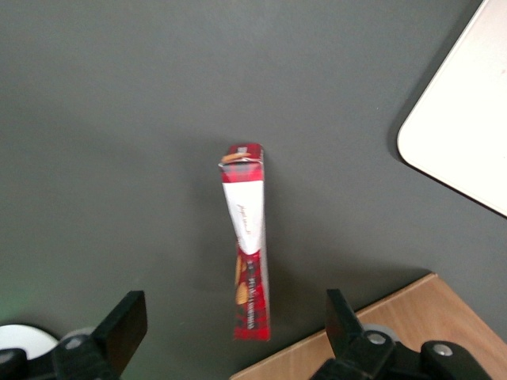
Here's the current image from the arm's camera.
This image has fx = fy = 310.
What would it take, sideways and vertically, for the arm to point at the tray at (468,134) (centimetres)?
=> Aiming the tool tip at the tray at (468,134) without moving forward requires 26.6 cm to the right and 8.8 cm up.
How far laterally do the gripper fingers have to travel to be aligned with the box at (248,246) (centimetres)?
=> Relative to the jaws, the side-to-side position of the box at (248,246) is 0.6 cm to the right.
Need depth of the tray at (468,134) from the camera. Use centimetres.
=> The tray at (468,134) is at a depth of 36.3 cm.
